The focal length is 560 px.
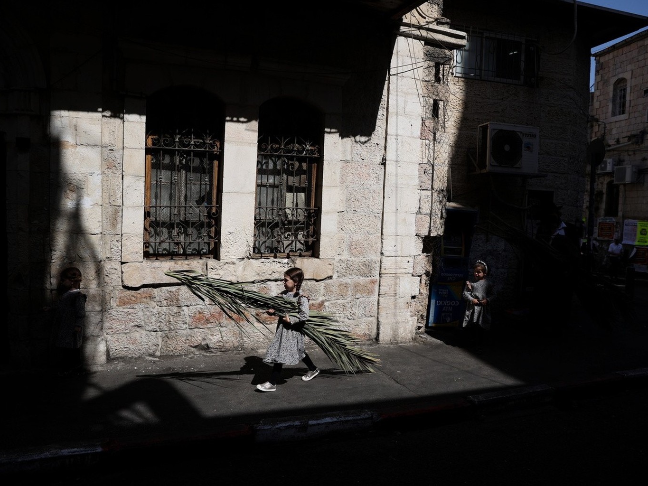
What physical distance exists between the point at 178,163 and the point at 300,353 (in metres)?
2.75

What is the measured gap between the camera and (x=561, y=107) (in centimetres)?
1099

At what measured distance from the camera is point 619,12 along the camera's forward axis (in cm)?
1065

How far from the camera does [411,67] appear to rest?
7785 mm

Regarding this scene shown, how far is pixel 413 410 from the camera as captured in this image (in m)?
5.27

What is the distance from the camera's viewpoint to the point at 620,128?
2222 centimetres

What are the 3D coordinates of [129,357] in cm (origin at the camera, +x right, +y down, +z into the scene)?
(-226, 133, 653)

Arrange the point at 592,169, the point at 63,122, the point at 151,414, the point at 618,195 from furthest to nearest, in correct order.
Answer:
1. the point at 618,195
2. the point at 592,169
3. the point at 63,122
4. the point at 151,414

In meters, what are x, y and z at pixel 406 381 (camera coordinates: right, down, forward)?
(0.92, 1.55, 6.23)

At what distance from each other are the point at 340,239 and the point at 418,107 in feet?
7.26

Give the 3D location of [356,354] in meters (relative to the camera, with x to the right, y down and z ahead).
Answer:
(0.37, 1.26, 6.28)

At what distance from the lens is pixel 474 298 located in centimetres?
757

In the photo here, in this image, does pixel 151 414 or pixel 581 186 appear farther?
pixel 581 186

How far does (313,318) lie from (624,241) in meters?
18.9

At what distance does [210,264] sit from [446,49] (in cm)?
467

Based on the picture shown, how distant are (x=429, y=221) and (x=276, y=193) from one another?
237 cm

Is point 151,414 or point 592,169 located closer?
point 151,414

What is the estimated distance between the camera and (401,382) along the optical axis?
243 inches

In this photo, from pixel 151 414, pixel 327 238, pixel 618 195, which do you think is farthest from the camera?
pixel 618 195

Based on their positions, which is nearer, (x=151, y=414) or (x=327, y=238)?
(x=151, y=414)

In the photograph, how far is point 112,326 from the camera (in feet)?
21.0

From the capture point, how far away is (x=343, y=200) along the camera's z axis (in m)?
7.48

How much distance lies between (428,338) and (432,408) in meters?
2.91
